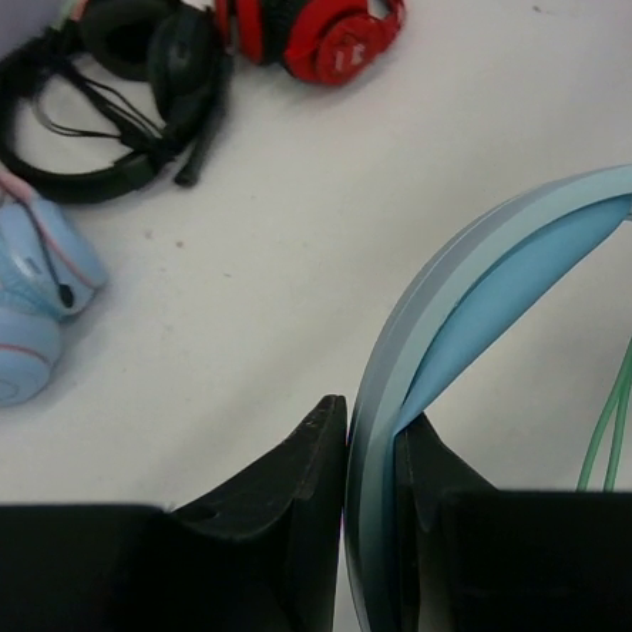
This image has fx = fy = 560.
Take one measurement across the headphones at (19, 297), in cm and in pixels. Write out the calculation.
Actual size ≈ 15.8 cm
Opposite edges: (19, 178), (19, 402)
Size in pixels = 402 − 178 = 224 px
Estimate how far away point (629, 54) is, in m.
0.544
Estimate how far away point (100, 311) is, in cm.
40.9
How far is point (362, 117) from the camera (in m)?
0.489
